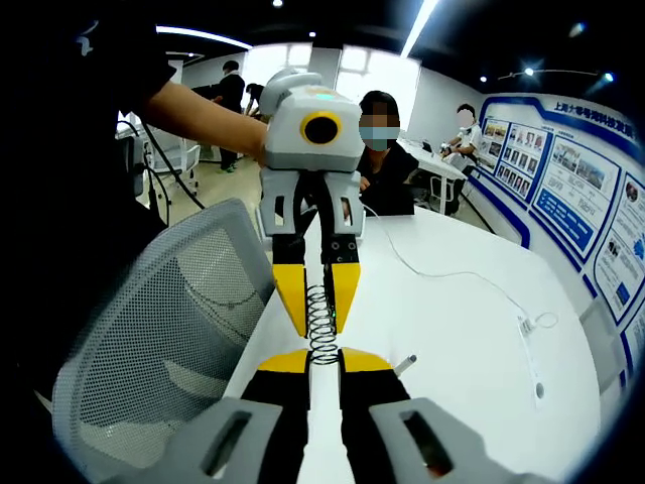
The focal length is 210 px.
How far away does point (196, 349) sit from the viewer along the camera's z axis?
239mm

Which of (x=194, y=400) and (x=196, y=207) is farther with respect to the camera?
(x=196, y=207)

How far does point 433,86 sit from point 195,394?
510.9 centimetres

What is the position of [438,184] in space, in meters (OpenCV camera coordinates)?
(1.271, -0.736, 2.076)

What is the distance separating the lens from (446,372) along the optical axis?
10.18 inches

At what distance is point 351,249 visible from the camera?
15.5 centimetres

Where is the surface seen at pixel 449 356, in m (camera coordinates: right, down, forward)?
(0.210, 0.182, 0.283)

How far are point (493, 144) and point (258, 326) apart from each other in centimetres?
435.0

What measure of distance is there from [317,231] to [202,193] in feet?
7.952

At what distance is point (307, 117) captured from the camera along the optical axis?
12.0 centimetres

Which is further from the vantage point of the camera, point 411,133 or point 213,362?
point 411,133

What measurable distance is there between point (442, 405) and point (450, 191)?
2.433 meters

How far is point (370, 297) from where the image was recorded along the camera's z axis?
0.372 metres

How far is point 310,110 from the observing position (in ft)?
0.382

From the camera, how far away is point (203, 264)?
26.1 cm

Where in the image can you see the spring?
(320, 323)

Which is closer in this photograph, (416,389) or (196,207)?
(416,389)

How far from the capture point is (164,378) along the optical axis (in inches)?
7.13
